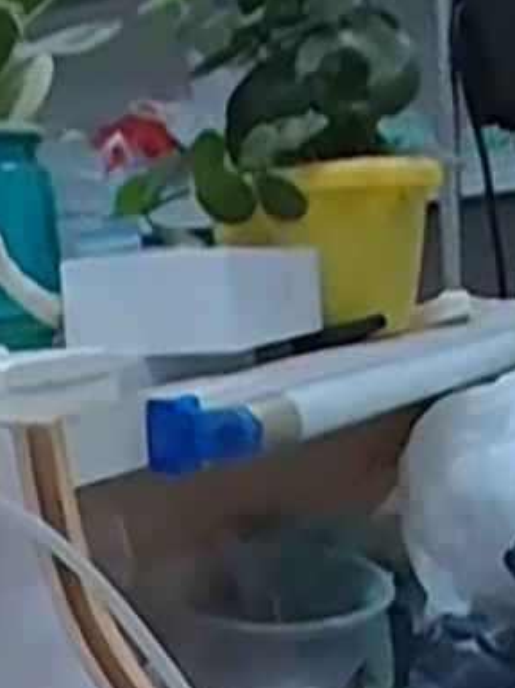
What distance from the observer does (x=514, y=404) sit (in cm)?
81.5

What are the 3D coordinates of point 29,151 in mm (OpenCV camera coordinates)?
(-122, -102, 718)

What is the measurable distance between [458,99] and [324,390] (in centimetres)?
58.6

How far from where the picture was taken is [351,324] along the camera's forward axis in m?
0.823

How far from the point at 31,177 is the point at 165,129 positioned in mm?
1665

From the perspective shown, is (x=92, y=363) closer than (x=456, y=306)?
Yes

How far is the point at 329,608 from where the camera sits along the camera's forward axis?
80.9 centimetres

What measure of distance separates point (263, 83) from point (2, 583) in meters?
0.426

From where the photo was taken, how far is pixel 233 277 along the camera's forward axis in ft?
2.182

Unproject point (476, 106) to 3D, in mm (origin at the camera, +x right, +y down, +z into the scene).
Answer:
(180, -195, 1172)

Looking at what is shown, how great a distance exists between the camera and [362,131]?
2.890ft

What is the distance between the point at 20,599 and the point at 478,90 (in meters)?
0.774

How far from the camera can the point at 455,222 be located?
47.89 inches

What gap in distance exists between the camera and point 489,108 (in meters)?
1.176

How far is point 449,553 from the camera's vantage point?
81.3cm

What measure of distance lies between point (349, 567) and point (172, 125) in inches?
63.76

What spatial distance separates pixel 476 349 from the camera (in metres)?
0.944

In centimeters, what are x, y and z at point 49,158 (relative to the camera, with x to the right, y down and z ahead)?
(-11.5, -10.1, 74.2)

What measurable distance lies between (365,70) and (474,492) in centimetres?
26.4
